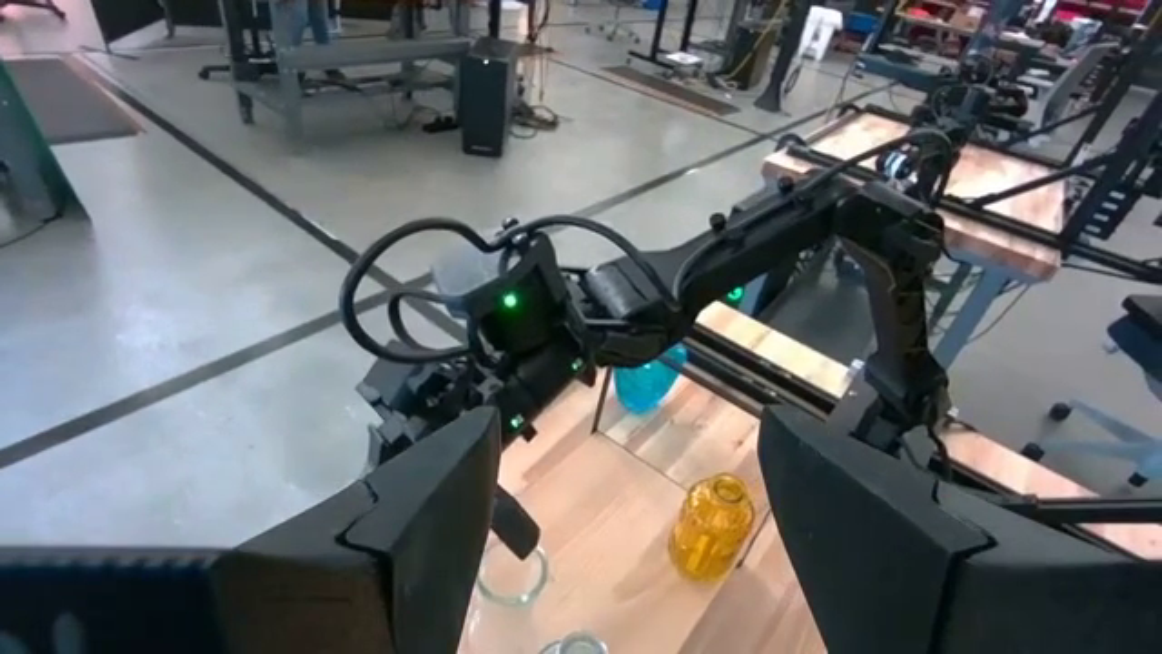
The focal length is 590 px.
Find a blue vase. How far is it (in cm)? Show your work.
Location: (650, 387)
Edges: (617, 396), (678, 372)
Span in pixels = sqrt((678 - 617)^2 + (396 - 372)^2) = 66 px
Real span: about 8.4 cm
Distance from the camera = focal length * real span / span in pixels = 590 * 8.4 / 66 = 75.1 cm
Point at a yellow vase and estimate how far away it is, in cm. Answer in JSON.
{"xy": [716, 518], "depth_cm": 49.4}
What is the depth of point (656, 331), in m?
0.41
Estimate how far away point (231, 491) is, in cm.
153.0
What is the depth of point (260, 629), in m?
0.04
